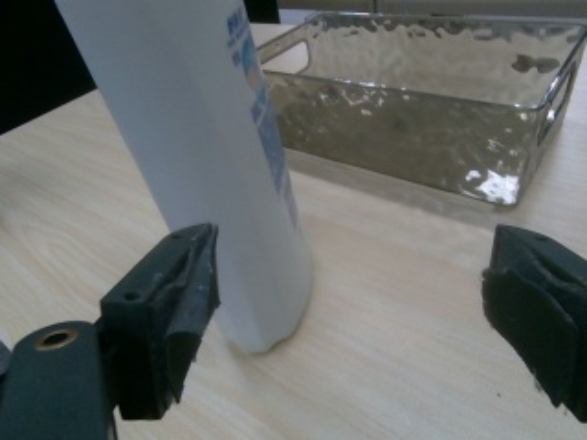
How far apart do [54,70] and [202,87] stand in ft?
4.096

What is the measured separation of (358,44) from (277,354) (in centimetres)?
34.9

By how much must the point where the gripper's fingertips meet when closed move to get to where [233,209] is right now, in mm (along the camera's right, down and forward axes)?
(-38, -10, 48)

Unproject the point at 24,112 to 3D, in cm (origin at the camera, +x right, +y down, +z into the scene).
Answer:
(-71.2, -28.6, 109.3)

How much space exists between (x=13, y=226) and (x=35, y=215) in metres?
0.019

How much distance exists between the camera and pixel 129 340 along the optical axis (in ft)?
0.222

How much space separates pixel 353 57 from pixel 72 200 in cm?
32.6

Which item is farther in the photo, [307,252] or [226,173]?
[307,252]

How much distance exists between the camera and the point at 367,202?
304 mm

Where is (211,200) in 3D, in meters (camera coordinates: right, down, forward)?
(-0.031, -0.007, 0.154)

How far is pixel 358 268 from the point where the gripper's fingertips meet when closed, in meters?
0.150

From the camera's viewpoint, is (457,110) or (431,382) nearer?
(431,382)

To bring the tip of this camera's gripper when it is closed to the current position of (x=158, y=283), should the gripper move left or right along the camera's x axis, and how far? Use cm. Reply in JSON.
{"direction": "left", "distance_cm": 3.9}

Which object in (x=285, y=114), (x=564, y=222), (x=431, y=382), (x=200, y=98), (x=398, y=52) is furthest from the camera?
(x=398, y=52)

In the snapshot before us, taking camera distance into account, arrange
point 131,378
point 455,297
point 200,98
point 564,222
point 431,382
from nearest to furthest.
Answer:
1. point 131,378
2. point 200,98
3. point 431,382
4. point 455,297
5. point 564,222

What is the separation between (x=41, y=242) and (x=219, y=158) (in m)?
0.273

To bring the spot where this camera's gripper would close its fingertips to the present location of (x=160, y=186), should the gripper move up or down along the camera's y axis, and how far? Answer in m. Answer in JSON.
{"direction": "up", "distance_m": 0.019}

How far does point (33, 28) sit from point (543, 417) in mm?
1336

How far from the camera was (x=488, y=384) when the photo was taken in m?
0.187

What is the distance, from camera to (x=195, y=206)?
154 millimetres

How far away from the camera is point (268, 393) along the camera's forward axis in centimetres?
20.6

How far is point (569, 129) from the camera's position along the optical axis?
324 millimetres

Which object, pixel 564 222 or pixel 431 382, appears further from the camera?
pixel 564 222

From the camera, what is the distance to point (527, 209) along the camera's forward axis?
266mm

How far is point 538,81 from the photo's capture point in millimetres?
337

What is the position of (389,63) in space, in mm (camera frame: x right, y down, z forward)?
(104, -168, 421)

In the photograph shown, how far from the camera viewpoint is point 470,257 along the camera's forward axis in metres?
0.245
